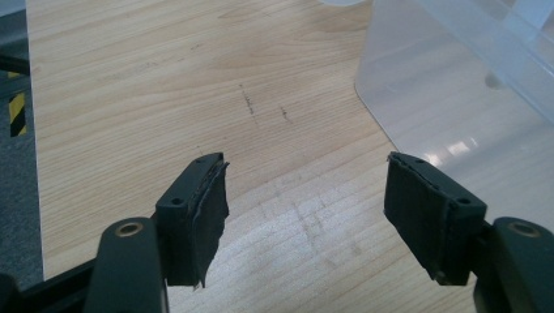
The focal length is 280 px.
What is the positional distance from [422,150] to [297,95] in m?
0.09

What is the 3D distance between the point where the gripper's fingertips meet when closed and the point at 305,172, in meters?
0.07

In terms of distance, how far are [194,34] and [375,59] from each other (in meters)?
0.15

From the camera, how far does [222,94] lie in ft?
0.69

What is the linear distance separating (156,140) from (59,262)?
0.295 ft

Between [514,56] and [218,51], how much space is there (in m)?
0.19

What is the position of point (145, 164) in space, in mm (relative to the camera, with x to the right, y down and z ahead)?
(-87, 6, 187)

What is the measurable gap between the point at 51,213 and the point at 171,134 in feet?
0.28

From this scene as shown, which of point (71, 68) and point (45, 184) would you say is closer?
point (45, 184)

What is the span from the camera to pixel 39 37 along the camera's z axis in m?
0.25

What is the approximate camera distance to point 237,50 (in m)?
0.23

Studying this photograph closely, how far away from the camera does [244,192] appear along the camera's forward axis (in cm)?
17.6

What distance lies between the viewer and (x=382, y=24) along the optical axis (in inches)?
6.09

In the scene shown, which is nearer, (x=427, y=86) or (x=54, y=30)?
(x=427, y=86)

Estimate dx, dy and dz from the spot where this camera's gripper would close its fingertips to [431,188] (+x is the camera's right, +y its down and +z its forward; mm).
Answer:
(31, 2, -37)

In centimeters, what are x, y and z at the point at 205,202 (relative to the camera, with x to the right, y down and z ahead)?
(-2.0, 1.3, 7.8)

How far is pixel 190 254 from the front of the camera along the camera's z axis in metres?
0.07

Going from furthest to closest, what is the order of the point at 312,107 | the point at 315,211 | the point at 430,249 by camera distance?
the point at 312,107, the point at 315,211, the point at 430,249

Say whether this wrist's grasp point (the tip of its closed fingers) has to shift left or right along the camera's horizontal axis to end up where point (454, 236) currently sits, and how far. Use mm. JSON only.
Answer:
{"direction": "right", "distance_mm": 33}

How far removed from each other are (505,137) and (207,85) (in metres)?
0.18

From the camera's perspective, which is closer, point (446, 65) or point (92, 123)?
point (446, 65)

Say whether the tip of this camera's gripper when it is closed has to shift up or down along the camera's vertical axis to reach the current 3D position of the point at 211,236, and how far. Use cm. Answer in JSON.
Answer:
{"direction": "down", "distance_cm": 1.7}

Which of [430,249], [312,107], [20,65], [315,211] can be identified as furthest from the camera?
[20,65]

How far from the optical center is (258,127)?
19.7 centimetres

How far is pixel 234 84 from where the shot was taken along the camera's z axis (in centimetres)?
21.5

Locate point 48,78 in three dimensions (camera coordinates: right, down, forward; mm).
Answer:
(-182, -61, 224)

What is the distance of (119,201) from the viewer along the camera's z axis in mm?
176
